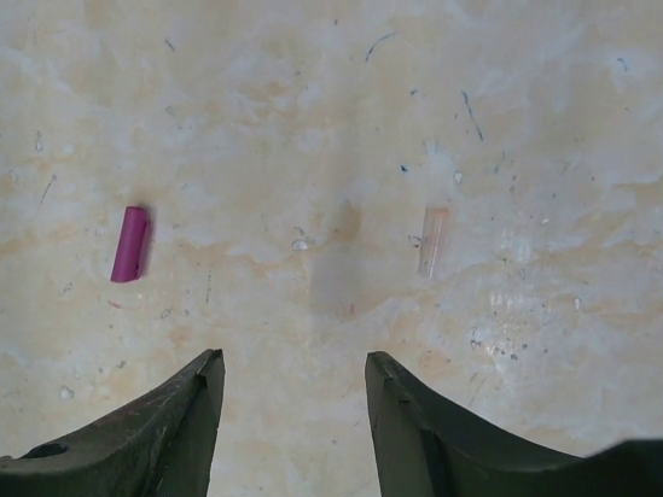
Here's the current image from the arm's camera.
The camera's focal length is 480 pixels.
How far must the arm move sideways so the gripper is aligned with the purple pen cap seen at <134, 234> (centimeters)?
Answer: left 9 centimeters
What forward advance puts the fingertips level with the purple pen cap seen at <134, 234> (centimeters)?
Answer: ~10 centimeters
